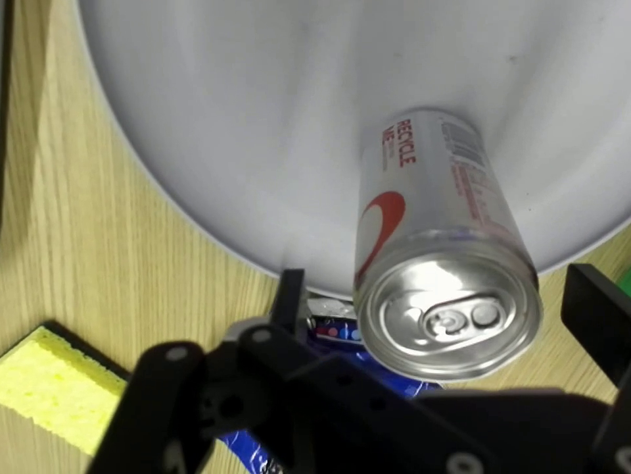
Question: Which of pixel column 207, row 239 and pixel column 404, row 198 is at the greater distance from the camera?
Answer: Pixel column 207, row 239.

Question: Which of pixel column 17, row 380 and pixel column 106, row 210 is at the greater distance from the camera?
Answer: Pixel column 17, row 380.

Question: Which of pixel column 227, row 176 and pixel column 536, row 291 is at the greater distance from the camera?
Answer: Pixel column 227, row 176.

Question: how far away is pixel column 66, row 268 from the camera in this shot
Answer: Roughly 285 mm.

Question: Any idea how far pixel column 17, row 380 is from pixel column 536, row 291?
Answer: Roughly 316 mm.

